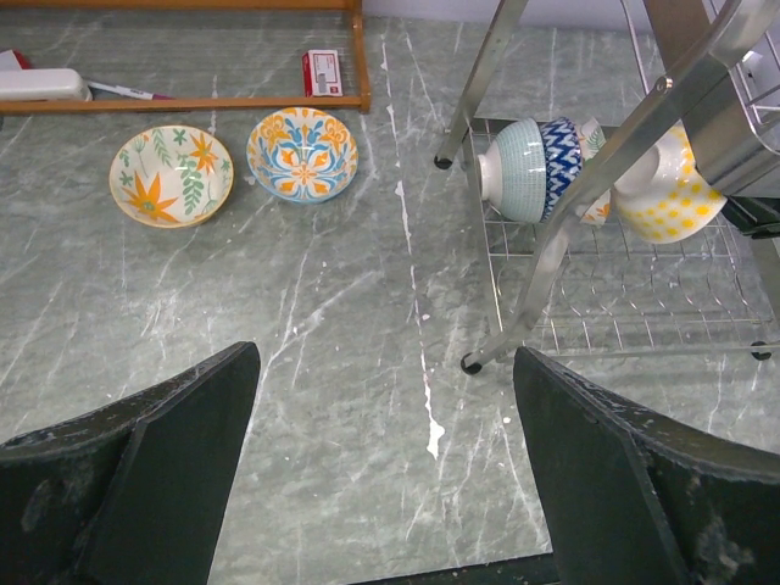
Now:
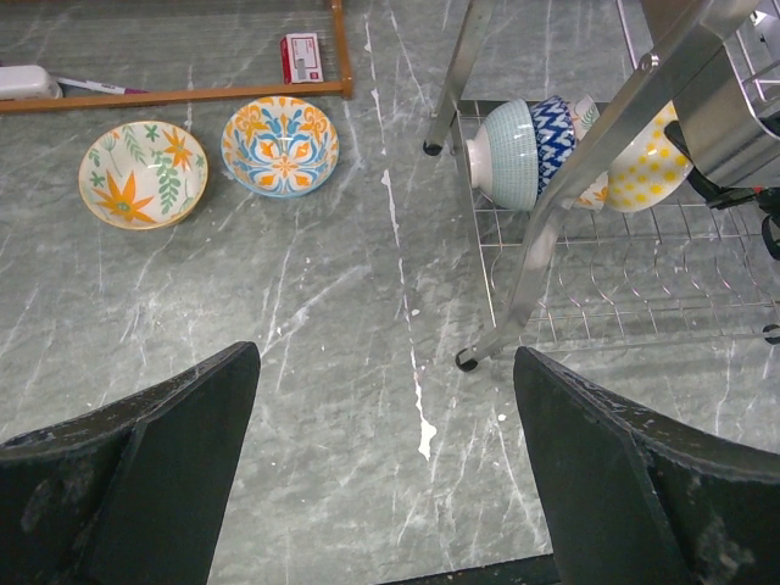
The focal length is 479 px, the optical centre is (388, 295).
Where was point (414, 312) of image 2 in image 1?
[425, 317]
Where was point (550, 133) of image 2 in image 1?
[558, 151]
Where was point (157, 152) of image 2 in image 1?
[183, 156]
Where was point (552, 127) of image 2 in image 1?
[560, 145]
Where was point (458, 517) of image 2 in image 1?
[465, 515]
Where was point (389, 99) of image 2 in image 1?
[403, 115]
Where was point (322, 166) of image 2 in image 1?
[340, 175]
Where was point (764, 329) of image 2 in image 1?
[753, 344]
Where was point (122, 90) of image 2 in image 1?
[150, 96]
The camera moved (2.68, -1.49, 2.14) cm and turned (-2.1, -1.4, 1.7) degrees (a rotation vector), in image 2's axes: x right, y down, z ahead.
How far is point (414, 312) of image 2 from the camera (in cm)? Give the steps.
Match in image 1: (425, 317)
Lens distortion: small
With the camera's turn undone = (425, 317) rotated by (2.1, 1.4, -1.7) degrees = (437, 298)
Parallax in x = 437 - 414 = 23 px
Pixels from centre = 437 - 388 = 49 px
Depth = (focal length * move right - pixels from centre * move ahead) / parallax = (479 * 2.68 - 49 * 2.14) / 23 = (1283.72 - 104.86) / 23 = 1178.86 / 23 = 51.3 cm
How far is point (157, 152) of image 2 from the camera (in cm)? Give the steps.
Match in image 1: (183, 156)
Lens distortion: small
With the camera's turn undone = (183, 156) rotated by (2.1, 1.4, -1.7) degrees = (190, 144)
Parallax in x = 190 - 157 = 33 px
Pixels from centre = 190 - 388 = -198 px
Depth = (focal length * move right - pixels from centre * move ahead) / parallax = (479 * 2.68 - (-198) * 2.14) / 33 = (1283.72 - (-423.72)) / 33 = 1707.44 / 33 = 51.7 cm
